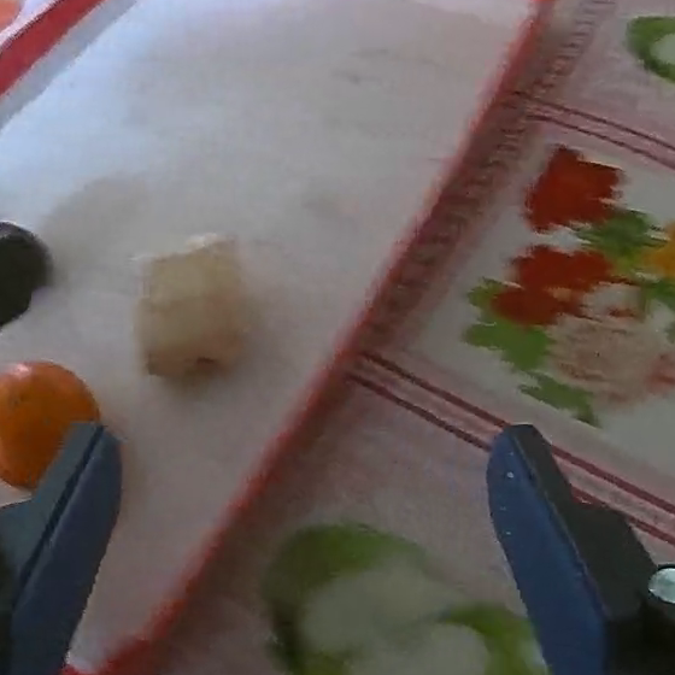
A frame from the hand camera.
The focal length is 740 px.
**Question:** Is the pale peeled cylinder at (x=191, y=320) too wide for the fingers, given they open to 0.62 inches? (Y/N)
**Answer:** Y.

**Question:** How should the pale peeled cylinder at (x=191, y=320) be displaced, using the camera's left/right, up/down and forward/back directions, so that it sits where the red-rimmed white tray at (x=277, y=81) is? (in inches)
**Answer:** 0.8 inches to the right / 3.4 inches up / 3.6 inches forward.

